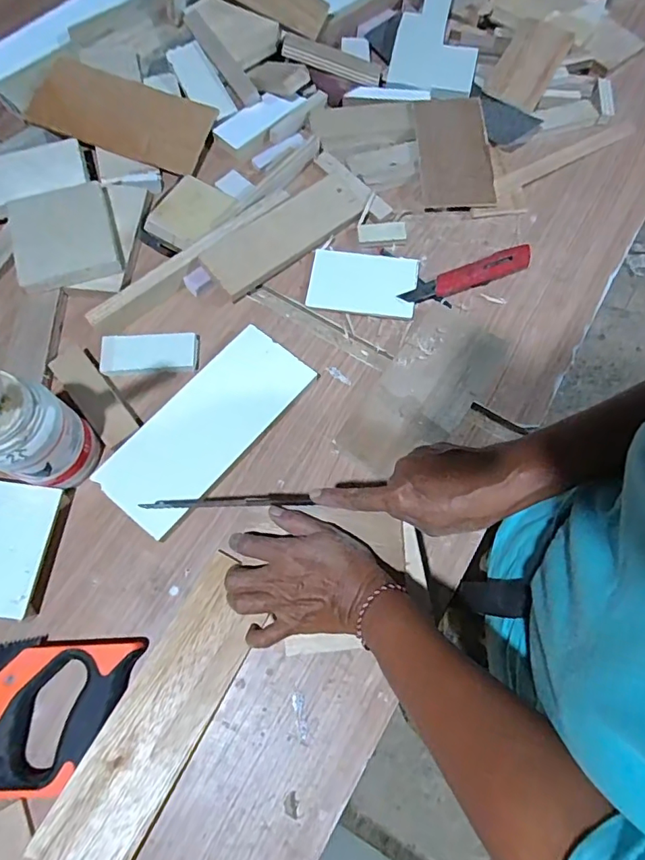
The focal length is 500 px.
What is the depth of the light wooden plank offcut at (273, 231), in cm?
58.7
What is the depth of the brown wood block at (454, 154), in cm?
63.6
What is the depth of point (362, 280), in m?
0.576
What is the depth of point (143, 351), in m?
0.536
